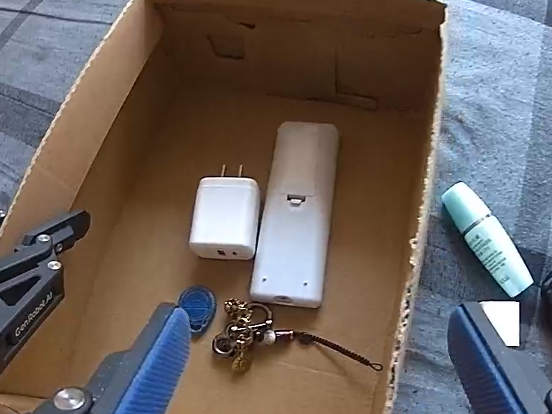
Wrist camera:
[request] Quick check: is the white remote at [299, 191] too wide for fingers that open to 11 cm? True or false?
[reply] false
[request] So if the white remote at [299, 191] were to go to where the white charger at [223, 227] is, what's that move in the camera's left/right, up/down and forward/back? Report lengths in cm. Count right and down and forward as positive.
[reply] [-4.9, 2.3, -1.6]
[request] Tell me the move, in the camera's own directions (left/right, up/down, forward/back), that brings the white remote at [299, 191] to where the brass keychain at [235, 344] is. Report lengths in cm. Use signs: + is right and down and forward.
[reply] [-3.9, 9.6, -3.4]
